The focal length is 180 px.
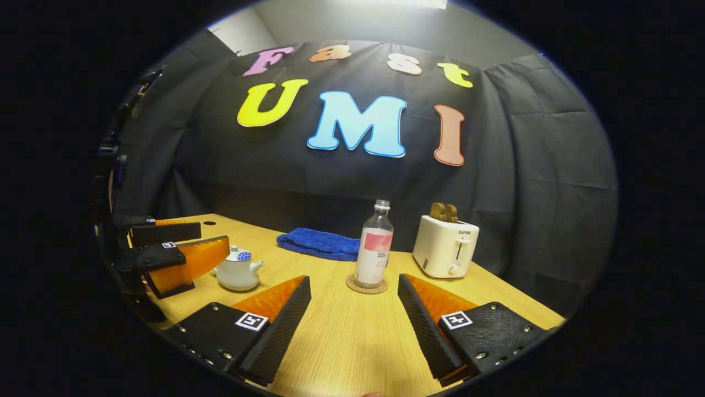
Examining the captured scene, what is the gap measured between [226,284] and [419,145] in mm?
710

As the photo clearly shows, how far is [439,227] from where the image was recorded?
37.3 cm

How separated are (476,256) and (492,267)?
0.498 ft

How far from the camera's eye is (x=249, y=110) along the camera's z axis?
0.574 meters

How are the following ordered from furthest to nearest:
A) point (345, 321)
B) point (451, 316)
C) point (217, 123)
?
1. point (217, 123)
2. point (345, 321)
3. point (451, 316)

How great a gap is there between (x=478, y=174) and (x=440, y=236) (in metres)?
0.448

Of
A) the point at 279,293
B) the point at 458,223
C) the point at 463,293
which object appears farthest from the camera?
the point at 458,223

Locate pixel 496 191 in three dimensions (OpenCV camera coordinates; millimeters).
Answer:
(629, -57, 584)

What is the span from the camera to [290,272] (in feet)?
1.091

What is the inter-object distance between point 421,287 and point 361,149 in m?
0.553

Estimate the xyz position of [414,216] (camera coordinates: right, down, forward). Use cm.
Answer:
(21.4, 5.4, 59.4)

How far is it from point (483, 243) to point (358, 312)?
25.92 inches

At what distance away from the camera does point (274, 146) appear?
59.2 centimetres

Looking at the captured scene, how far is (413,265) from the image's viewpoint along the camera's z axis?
461 mm

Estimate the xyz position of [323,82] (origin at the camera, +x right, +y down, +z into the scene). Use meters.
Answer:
(-0.134, -0.603, 0.594)

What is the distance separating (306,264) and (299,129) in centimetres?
52.7

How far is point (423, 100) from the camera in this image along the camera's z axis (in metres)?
0.594

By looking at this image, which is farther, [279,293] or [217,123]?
[217,123]

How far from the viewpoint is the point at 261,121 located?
57.3 centimetres

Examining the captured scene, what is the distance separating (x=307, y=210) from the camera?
60.6 centimetres

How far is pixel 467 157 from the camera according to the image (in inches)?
23.36

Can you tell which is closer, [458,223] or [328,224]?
[458,223]
